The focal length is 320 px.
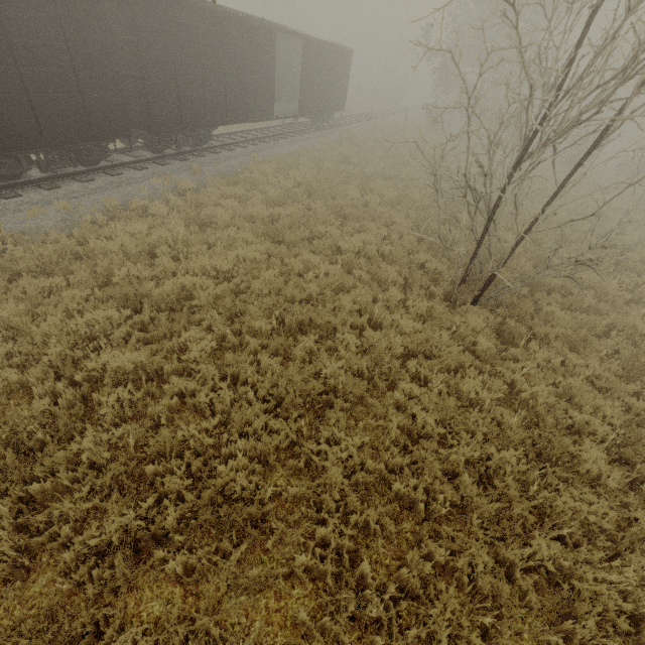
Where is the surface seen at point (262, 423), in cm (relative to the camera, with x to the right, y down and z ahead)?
(-86, 145, 461)

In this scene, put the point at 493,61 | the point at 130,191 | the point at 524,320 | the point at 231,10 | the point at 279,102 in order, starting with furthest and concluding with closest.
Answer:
the point at 493,61 > the point at 279,102 > the point at 231,10 > the point at 130,191 > the point at 524,320

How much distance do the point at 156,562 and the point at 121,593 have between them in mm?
588

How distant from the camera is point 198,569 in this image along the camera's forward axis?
3.40 m

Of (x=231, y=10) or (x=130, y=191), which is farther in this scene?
(x=231, y=10)

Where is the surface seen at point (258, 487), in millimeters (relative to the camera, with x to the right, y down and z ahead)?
(-832, 2142, 4191)

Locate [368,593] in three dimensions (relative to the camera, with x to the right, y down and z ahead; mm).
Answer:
(476, 2809, 3348)

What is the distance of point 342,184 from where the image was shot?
15.1 m

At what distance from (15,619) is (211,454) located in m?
2.21

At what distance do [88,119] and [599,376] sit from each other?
46.3 feet

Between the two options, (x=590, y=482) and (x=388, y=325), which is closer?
(x=590, y=482)

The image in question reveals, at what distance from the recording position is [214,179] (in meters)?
11.9

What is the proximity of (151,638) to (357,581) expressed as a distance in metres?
2.06

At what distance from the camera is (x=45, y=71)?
25.7 ft

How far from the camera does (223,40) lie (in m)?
12.2

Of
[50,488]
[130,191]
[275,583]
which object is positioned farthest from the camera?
[130,191]

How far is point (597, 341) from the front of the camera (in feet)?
24.4

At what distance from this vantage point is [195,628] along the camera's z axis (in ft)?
9.78

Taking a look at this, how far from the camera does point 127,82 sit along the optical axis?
10.5 m

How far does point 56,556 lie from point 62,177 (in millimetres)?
10570

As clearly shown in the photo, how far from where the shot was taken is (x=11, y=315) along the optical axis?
18.3ft

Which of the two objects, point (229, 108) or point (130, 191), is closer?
point (130, 191)
